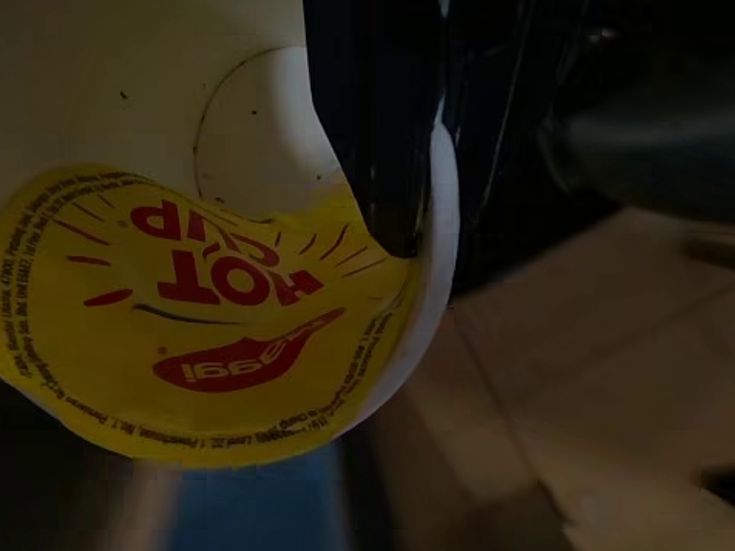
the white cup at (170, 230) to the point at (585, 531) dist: 103 centimeters
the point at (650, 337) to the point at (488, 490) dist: 33 centimeters
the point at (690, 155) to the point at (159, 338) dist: 32 centimeters
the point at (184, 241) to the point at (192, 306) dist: 2 centimeters
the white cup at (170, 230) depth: 14 centimeters
